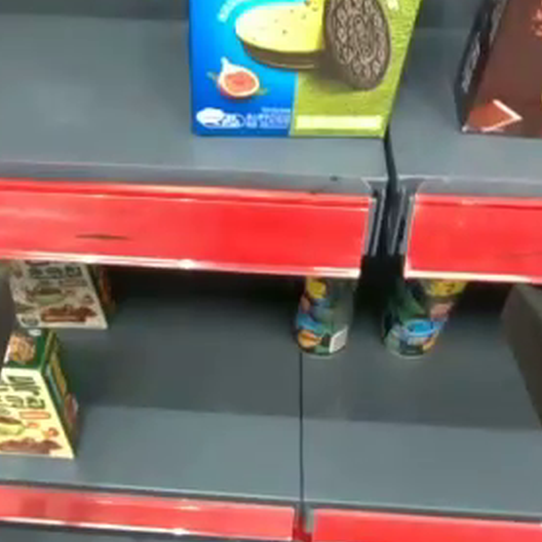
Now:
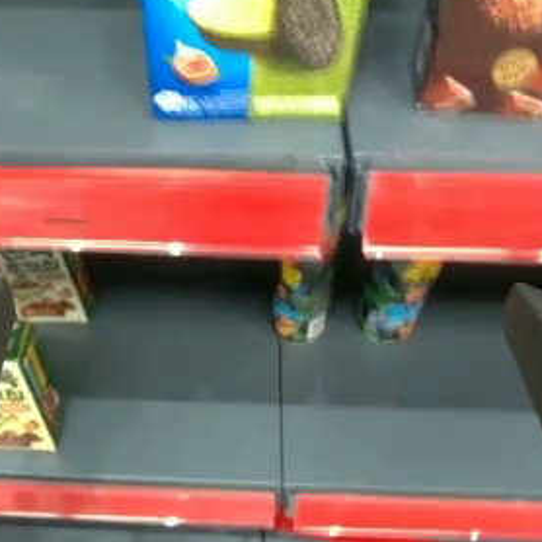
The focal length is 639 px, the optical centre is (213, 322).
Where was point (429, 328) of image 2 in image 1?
[453, 344]
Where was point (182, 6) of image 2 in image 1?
[230, 24]
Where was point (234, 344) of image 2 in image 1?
[255, 355]
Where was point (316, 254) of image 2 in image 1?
[354, 274]
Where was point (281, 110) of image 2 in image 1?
[324, 129]
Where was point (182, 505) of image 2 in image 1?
[198, 517]
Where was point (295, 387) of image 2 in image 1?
[315, 400]
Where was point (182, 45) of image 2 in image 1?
[227, 63]
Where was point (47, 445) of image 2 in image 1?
[66, 453]
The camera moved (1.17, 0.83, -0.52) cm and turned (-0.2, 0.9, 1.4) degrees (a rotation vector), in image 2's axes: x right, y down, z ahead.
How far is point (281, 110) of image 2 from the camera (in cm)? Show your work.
In image 1: (324, 129)
Lens distortion: small
Corrected for the turn = (324, 129) rotated by (0.2, -0.9, -1.4) degrees = (309, 125)
Disparity in x = 309 − 281 = 28 px
Pixels from centre = 309 − 213 = 96 px
Depth = (focal length × move right − pixels from centre × move ahead) ÷ disparity = (639 × 1.17 − 96 × (-0.52)) ÷ 28 = (747.63 − (-49.92)) ÷ 28 = 797.55 ÷ 28 = 28.5 cm
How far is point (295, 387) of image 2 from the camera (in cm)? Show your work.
In image 1: (315, 400)
Lens distortion: small
Corrected for the turn = (315, 400) rotated by (0.2, -0.9, -1.4) degrees = (307, 395)
Disparity in x = 307 − 295 = 12 px
Pixels from centre = 307 − 213 = 94 px
Depth = (focal length × move right − pixels from centre × move ahead) ÷ disparity = (639 × 1.17 − 94 × (-0.52)) ÷ 12 = (747.63 − (-48.88)) ÷ 12 = 796.51 ÷ 12 = 66.4 cm
